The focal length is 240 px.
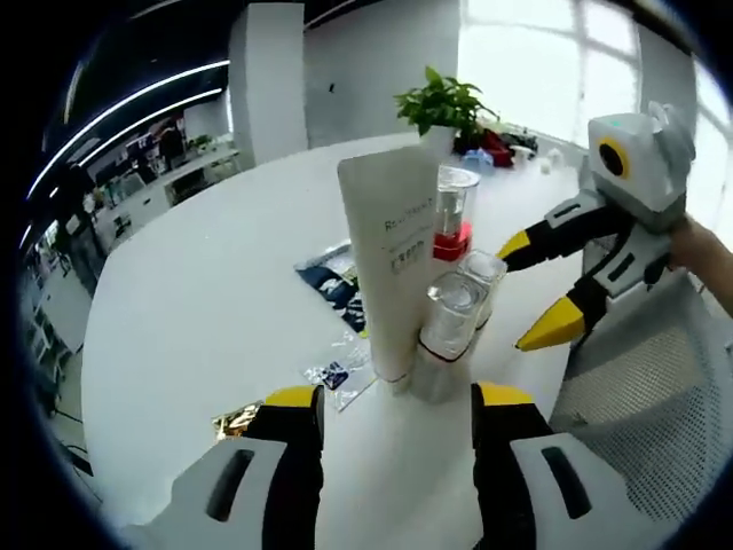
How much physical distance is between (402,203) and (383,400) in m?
0.167

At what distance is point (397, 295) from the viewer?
11.6 centimetres

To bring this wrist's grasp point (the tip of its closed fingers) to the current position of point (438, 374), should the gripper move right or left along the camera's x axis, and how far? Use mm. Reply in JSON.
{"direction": "right", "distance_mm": 33}

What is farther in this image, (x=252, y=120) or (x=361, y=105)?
(x=361, y=105)

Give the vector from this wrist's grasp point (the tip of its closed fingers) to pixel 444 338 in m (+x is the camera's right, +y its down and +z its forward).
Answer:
(0.032, -0.020, 0.002)

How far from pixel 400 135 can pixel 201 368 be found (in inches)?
61.24

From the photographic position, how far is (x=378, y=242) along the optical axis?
0.092 metres

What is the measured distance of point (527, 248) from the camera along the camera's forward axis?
0.164 m

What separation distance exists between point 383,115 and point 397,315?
2816 mm

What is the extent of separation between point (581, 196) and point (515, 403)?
0.178 meters

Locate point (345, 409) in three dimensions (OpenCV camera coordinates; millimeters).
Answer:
(-39, 109, 185)

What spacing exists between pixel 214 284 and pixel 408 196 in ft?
1.138

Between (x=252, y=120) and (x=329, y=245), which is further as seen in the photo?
(x=252, y=120)

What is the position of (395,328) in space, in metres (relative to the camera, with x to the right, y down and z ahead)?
(0.003, 0.025, 0.131)

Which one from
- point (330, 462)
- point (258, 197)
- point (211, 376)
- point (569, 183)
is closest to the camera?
point (330, 462)

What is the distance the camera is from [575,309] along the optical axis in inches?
4.53

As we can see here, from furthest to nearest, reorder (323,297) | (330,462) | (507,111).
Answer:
1. (507,111)
2. (323,297)
3. (330,462)

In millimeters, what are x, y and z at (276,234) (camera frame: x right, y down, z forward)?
(-207, -87, 400)

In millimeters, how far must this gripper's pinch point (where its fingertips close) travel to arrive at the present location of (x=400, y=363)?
35

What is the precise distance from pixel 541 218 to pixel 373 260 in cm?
53.5

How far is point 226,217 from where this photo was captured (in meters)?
0.479

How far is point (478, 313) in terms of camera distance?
0.121 m

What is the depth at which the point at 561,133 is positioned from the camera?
139.5cm

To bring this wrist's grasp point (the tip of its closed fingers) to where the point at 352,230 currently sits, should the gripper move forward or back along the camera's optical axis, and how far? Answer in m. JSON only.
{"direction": "back", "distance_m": 0.037}

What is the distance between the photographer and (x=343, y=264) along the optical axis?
32.5 centimetres

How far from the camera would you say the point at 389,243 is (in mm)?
97

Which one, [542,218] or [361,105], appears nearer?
[542,218]
